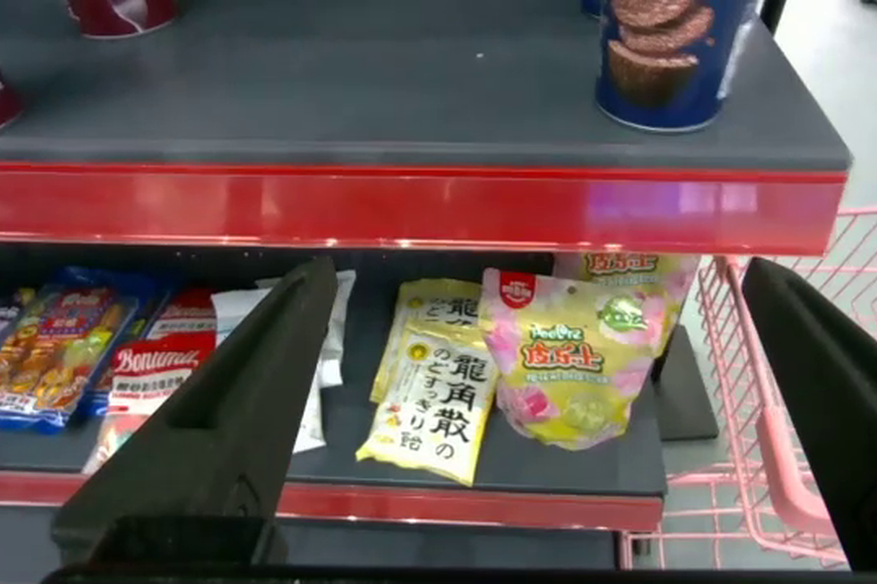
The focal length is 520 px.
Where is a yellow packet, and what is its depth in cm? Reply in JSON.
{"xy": [431, 412], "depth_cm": 59.1}
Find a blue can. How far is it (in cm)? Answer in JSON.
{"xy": [673, 39], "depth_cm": 22.7}
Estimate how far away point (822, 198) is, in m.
0.251
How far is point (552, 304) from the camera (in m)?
0.497
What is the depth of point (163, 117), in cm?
26.9
